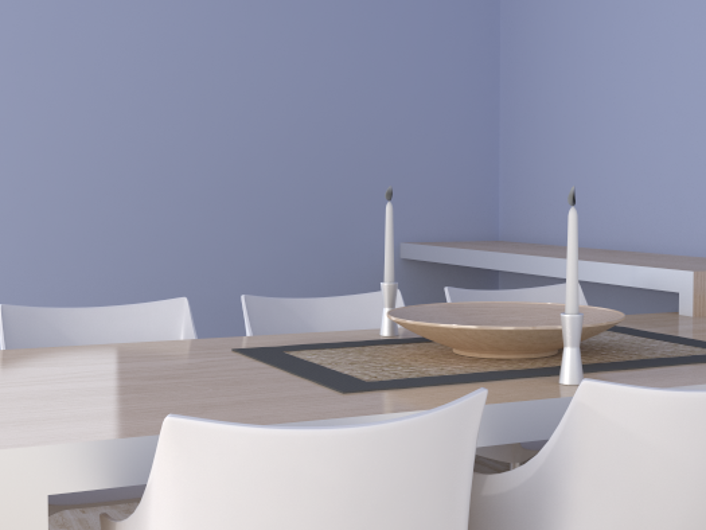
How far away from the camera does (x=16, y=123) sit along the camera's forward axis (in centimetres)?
420

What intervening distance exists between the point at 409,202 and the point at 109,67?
50.5 inches

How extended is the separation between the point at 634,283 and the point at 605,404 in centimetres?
177

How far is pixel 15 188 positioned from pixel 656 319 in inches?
90.4

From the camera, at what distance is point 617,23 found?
164 inches

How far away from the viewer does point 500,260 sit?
13.4ft

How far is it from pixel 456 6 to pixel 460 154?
23.8 inches

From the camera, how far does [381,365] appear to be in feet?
7.54

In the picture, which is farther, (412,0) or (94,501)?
(412,0)

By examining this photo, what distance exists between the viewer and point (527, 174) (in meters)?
4.76

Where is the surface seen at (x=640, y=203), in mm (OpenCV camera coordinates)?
(1001, -213, 4085)

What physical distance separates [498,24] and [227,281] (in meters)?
1.56

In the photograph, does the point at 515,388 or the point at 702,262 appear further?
the point at 702,262

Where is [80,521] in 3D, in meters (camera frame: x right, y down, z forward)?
(-0.86, 0.81, 3.88)

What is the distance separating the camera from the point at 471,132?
491cm

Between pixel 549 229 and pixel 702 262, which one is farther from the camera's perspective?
pixel 549 229

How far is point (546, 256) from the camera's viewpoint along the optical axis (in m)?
3.85

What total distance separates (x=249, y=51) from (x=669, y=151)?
162cm

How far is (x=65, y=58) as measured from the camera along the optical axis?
14.0 feet

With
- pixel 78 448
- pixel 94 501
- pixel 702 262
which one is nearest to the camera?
pixel 78 448

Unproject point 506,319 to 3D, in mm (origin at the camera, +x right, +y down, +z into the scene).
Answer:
(342, 121, 2643)

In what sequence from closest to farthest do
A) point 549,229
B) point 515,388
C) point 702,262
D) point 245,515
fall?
point 245,515
point 515,388
point 702,262
point 549,229

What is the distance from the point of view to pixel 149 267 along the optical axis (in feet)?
14.5
